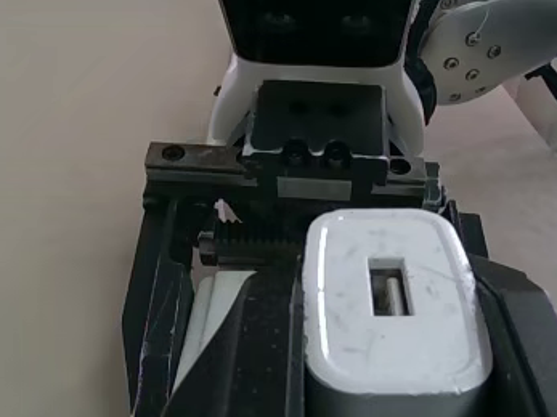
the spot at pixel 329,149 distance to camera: 6.1 in
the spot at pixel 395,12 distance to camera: 5.3 in
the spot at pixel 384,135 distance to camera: 6.2 in
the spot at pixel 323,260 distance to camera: 3.4 in
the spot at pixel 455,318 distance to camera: 3.0 in
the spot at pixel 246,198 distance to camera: 6.6 in
